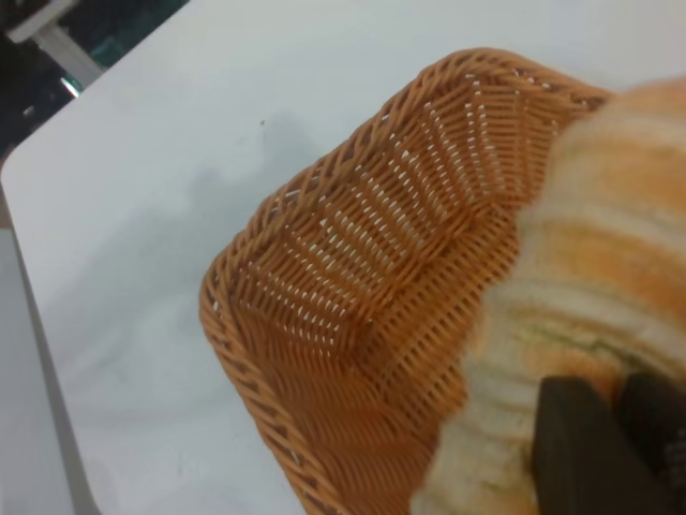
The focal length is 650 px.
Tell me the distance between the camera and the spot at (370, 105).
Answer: About 0.496 meters.
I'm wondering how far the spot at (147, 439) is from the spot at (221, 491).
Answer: About 0.075 meters.
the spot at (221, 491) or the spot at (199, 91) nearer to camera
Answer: The spot at (221, 491).
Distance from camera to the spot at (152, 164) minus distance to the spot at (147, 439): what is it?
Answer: About 0.151 meters.
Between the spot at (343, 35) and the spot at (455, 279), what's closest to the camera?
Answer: The spot at (455, 279).
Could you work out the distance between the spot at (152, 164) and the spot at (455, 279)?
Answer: About 0.331 meters.
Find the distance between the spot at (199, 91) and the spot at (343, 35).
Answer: About 0.148 meters.
